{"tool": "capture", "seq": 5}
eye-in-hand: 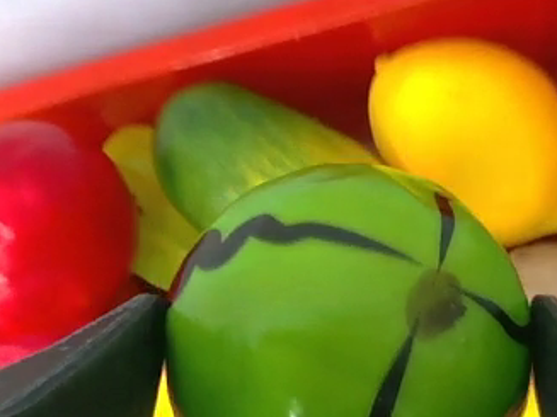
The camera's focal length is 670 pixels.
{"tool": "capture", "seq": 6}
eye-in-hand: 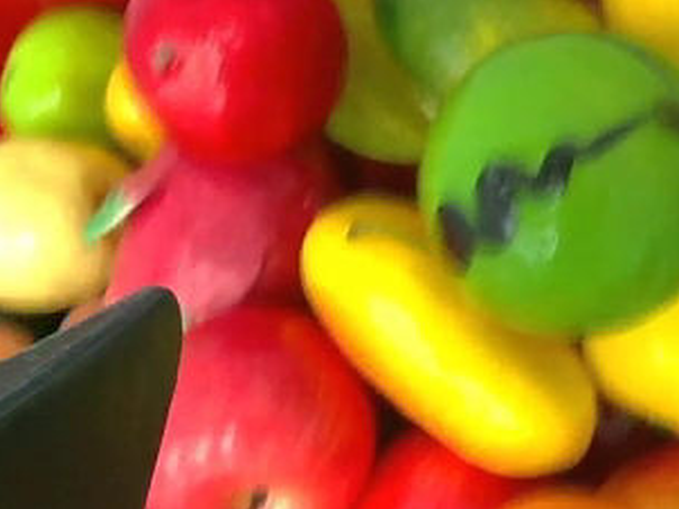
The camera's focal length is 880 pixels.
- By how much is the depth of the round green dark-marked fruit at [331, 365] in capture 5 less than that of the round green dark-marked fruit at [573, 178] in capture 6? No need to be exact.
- 0.09 m
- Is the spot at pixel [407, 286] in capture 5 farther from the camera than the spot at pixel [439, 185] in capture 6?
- no
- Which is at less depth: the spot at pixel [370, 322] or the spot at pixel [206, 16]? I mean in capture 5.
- the spot at pixel [370, 322]
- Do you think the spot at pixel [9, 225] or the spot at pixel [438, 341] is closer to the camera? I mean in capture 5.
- the spot at pixel [438, 341]
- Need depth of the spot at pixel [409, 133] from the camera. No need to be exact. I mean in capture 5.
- 0.22 m
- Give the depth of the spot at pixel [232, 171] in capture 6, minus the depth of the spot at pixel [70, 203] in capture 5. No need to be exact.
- 0.11 m
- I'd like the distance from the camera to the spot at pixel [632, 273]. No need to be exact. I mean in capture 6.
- 0.20 m
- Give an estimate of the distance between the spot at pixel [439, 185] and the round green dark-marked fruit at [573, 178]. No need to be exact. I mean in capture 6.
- 0.04 m
